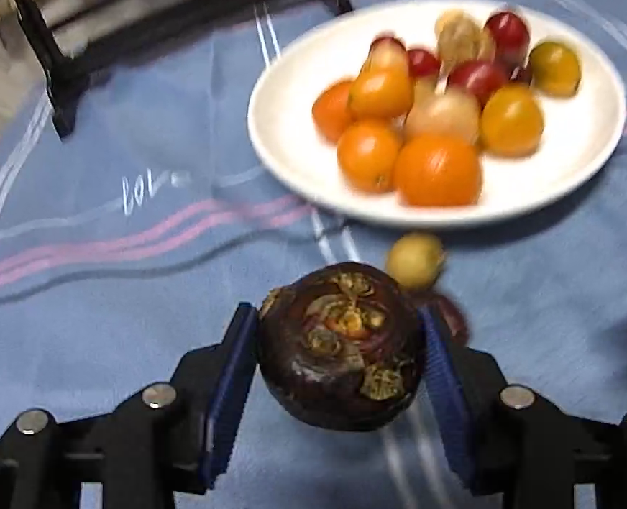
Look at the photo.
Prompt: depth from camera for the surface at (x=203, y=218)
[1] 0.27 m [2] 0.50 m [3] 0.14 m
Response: 1

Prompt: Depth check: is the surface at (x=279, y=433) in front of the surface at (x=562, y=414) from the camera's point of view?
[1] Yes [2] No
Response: 2

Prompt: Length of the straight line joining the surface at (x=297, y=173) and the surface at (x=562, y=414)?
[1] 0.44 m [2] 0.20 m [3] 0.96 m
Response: 2

